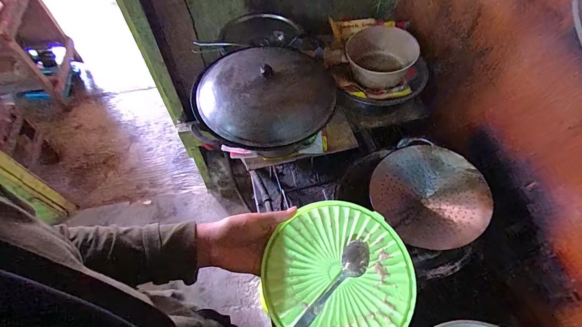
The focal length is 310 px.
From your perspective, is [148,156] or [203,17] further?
[148,156]

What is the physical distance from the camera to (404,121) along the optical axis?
2.888 ft

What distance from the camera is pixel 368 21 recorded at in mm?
885

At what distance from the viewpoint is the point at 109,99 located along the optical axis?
80.31 inches

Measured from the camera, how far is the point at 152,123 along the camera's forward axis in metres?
2.005

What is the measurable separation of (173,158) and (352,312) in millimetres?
1717

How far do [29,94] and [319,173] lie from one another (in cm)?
210.6

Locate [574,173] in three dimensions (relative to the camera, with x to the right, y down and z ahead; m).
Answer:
(0.490, 0.018, 0.530)

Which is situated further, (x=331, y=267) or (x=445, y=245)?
(x=445, y=245)

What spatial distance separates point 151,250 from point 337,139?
576 mm

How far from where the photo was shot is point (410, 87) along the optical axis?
33.03 inches

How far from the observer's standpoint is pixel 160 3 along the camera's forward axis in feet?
2.954

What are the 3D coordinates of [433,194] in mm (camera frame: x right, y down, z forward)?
(344, 74, 739)

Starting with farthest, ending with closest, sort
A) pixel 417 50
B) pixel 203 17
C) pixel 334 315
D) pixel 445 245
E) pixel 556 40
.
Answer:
pixel 203 17, pixel 417 50, pixel 445 245, pixel 556 40, pixel 334 315

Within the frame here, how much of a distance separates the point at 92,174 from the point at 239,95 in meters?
1.616

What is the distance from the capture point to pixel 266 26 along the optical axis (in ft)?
3.133

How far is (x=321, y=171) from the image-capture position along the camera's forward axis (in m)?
0.966

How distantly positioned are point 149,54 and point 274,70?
20.48 inches

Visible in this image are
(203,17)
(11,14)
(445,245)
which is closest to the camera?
(445,245)

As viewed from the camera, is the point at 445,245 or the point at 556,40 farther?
the point at 445,245

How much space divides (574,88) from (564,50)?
6.5 cm

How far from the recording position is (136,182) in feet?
6.011

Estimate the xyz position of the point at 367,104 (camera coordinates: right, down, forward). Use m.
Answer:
(0.209, -0.160, 0.836)
